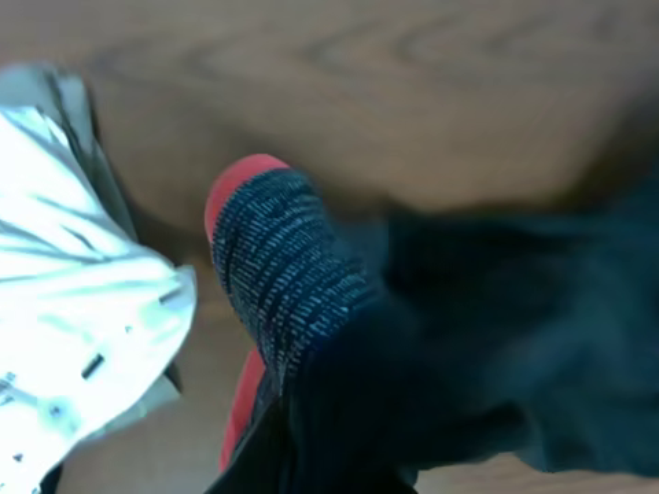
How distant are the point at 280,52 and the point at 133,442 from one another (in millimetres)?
360

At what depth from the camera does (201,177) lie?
14.67 inches

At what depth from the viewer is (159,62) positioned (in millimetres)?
405

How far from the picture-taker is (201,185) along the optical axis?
370 millimetres

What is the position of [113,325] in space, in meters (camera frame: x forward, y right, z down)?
(0.238, -0.119, 0.043)

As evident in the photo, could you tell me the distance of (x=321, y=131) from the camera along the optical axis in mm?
408

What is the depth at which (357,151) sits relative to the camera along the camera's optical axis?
0.41m

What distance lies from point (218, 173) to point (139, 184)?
66 mm

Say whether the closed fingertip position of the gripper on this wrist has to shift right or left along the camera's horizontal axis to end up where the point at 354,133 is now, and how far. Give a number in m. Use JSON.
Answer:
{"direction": "right", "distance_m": 0.029}

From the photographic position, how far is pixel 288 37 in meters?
0.44

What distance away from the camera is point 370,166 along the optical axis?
1.321 ft

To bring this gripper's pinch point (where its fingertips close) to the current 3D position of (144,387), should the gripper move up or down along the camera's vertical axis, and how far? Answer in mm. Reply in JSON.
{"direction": "down", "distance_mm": 47}

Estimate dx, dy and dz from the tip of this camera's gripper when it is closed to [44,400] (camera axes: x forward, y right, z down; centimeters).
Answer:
(11.8, -13.6, 4.3)

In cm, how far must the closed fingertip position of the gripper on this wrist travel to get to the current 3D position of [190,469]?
25.2

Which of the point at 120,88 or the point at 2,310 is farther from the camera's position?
the point at 120,88

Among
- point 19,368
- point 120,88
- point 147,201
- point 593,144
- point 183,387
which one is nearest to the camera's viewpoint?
point 19,368

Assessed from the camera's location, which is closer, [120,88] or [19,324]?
[19,324]

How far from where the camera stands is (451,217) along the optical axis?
39.8cm

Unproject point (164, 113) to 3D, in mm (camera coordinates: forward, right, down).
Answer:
(388, -147, -119)

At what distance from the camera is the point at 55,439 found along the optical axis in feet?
0.69

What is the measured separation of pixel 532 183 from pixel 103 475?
422 millimetres

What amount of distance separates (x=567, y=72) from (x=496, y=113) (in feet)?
0.35

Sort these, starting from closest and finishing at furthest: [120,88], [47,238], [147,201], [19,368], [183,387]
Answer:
[19,368], [47,238], [183,387], [147,201], [120,88]

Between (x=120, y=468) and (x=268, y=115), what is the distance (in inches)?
11.97

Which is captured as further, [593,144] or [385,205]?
[593,144]

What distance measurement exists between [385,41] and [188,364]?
360mm

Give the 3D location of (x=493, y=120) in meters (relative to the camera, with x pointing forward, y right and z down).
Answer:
(0.442, 0.159, -0.123)
